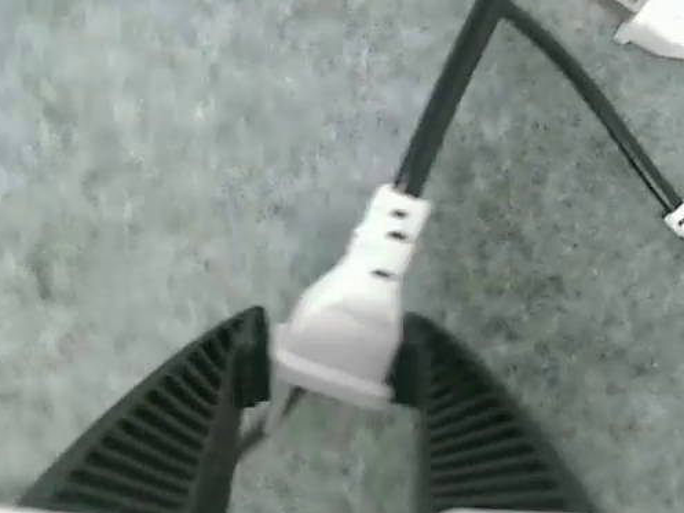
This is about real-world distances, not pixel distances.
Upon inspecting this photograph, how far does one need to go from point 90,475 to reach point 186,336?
3.33 inches

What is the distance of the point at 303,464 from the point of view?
16.1 centimetres

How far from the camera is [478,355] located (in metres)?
0.166

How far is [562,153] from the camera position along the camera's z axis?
7.01 inches

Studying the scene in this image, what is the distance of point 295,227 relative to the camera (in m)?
0.173

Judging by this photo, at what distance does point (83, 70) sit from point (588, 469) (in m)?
0.179

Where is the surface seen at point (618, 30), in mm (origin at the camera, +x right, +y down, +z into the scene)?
(82, -67, 183)

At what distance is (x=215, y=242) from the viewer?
0.172m

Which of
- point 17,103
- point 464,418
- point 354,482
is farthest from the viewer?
point 17,103

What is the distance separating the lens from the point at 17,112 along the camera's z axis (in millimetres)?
180

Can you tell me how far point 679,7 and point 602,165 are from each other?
0.052 meters

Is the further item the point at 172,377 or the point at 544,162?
the point at 544,162

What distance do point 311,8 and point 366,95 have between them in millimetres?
33

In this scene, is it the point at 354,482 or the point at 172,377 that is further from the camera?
the point at 354,482

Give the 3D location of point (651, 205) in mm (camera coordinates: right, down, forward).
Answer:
(87, -14, 175)

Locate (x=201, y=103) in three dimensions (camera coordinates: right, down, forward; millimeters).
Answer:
(-41, -45, 181)

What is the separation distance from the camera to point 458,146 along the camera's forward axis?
0.585ft

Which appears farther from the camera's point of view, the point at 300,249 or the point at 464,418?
the point at 300,249

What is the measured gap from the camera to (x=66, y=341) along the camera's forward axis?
0.166 meters

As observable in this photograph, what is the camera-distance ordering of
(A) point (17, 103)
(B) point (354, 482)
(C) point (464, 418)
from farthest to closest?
(A) point (17, 103) → (B) point (354, 482) → (C) point (464, 418)

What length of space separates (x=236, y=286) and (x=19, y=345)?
5.9cm

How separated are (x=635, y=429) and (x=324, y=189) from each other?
10.3cm

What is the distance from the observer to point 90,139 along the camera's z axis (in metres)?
0.178
